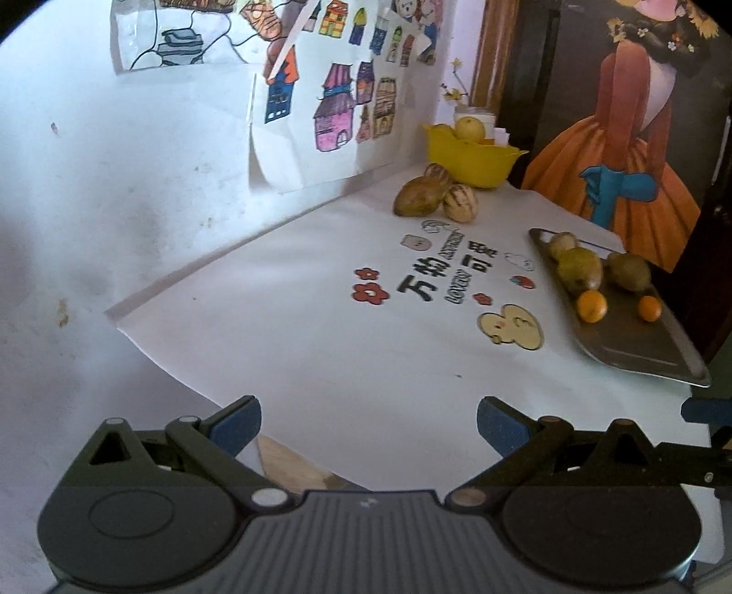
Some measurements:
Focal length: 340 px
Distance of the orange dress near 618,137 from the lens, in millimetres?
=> around 657 millimetres
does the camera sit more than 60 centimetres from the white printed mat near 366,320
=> no
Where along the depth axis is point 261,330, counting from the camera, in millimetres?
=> around 225 millimetres
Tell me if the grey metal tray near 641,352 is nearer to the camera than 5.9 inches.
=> no
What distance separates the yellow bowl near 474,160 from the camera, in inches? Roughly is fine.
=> around 22 inches
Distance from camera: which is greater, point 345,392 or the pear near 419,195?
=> the pear near 419,195
